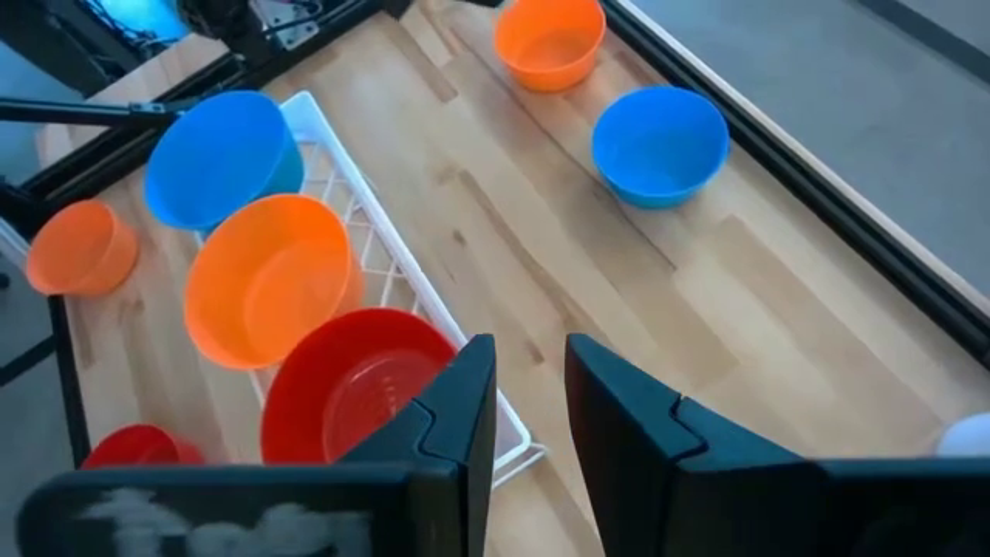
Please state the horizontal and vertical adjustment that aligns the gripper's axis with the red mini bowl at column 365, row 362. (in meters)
Move 0.09 meters left and 0.11 meters down.
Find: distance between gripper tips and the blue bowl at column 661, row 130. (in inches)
Something like 17 inches.
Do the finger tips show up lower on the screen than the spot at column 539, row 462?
No.
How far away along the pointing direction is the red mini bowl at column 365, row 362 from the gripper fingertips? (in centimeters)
18 centimeters.
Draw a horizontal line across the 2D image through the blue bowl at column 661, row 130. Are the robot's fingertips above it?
No.
